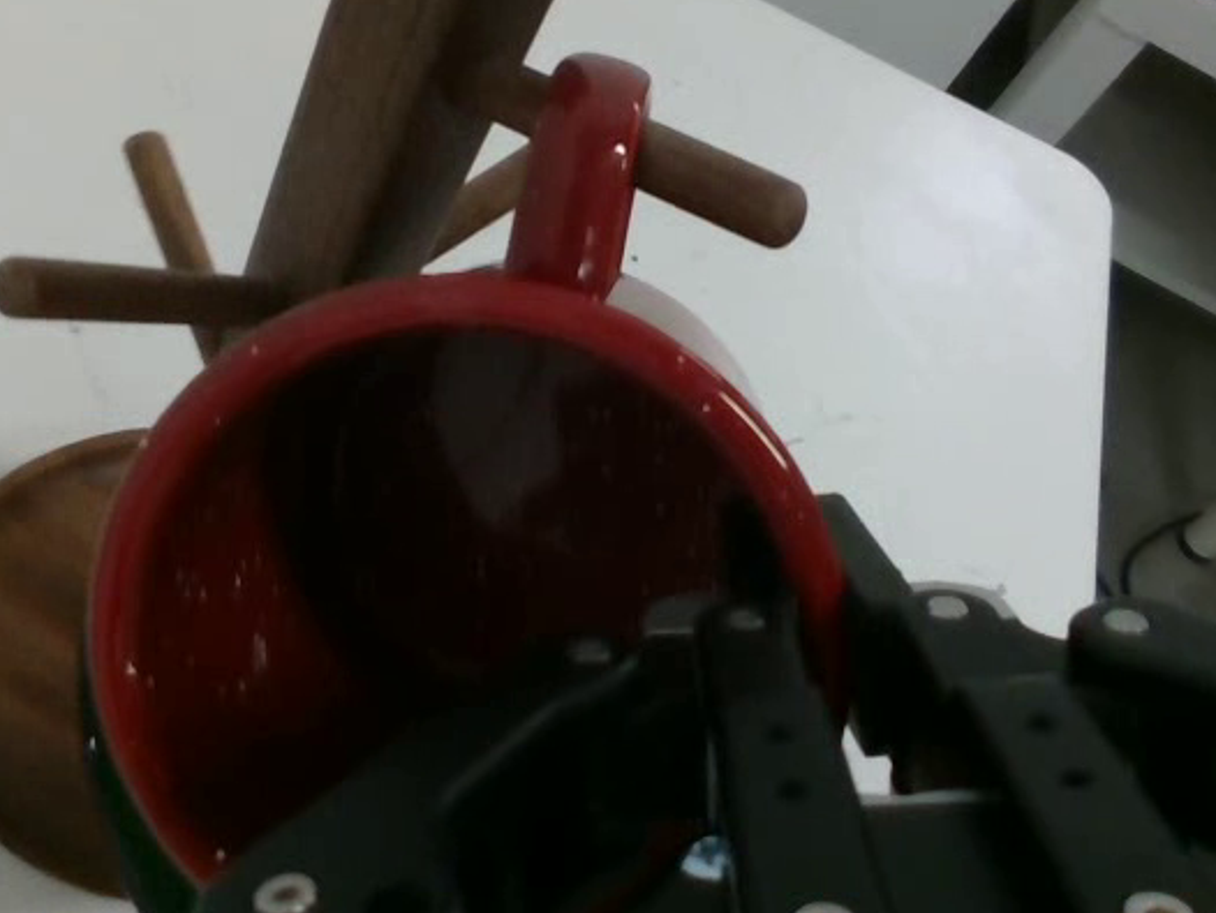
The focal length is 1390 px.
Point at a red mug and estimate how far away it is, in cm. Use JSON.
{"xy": [438, 474], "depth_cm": 24.5}
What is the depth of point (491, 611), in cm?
24.9
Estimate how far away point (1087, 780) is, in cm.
11.8
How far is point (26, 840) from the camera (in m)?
0.373
